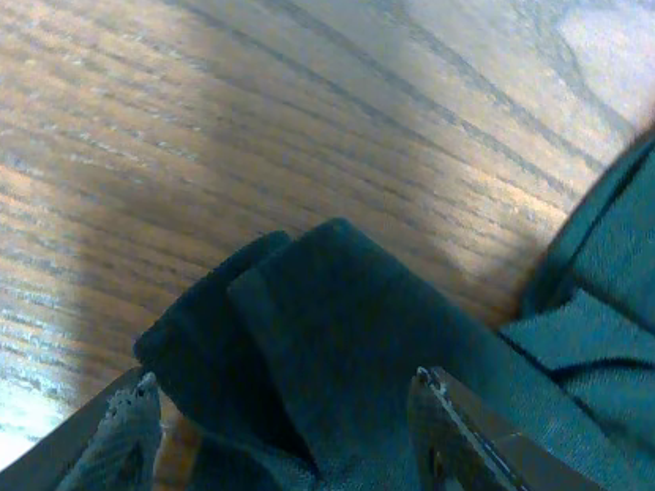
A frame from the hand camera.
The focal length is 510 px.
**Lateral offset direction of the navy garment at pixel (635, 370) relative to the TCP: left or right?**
Right.

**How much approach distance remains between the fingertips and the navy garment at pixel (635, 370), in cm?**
4 centimeters.

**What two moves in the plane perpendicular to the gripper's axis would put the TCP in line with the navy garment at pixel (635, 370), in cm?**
10 centimeters to the right / 3 centimeters down.

